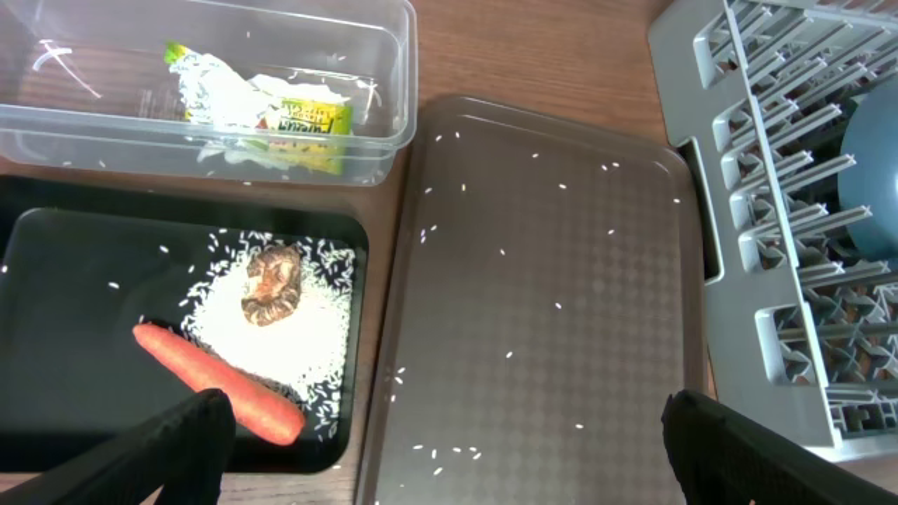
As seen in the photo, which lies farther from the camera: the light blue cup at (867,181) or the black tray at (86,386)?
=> The light blue cup
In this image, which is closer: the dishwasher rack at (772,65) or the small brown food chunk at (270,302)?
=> The small brown food chunk
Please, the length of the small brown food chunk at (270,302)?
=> 5.8 cm
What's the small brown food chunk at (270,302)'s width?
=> 3.8 cm
